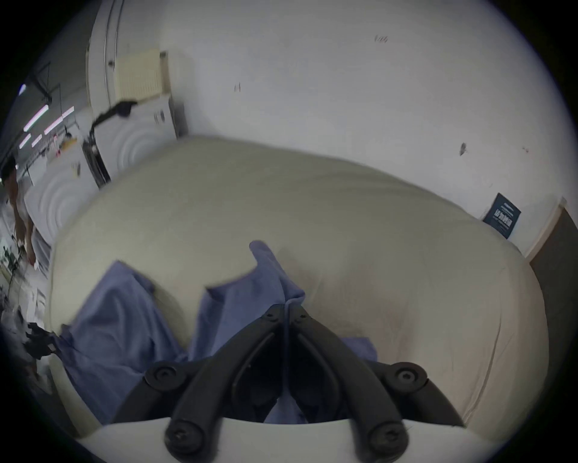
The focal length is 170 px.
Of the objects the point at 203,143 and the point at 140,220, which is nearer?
the point at 140,220

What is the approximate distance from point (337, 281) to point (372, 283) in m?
0.053

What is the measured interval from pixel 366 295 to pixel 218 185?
41.3cm

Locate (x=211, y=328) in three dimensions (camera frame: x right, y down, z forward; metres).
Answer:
(-0.096, 0.118, 0.175)

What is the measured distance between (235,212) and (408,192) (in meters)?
0.466

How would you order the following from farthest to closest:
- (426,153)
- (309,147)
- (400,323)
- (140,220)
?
(309,147)
(426,153)
(140,220)
(400,323)

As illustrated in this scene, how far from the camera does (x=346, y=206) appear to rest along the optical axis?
0.348 m

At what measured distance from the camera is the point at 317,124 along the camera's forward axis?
0.571m

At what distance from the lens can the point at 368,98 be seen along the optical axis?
16.32 inches

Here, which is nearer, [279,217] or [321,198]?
[279,217]

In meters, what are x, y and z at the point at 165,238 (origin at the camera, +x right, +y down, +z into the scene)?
(-0.244, 0.013, 0.282)

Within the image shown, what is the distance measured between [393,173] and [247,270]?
588mm

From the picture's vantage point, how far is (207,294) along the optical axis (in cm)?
20.4

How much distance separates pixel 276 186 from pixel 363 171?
0.291 metres

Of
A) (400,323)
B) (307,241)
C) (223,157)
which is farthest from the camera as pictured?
(223,157)

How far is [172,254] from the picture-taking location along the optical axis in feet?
0.836

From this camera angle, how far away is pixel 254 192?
1.258 feet

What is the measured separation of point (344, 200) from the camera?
0.365 meters

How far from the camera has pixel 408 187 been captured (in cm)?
43.3

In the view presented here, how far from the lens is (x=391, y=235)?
0.287 m

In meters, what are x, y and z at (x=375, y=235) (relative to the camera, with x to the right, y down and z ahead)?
(0.159, 0.007, 0.288)

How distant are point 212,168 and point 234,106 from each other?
0.481m

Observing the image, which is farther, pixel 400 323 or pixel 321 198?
pixel 321 198
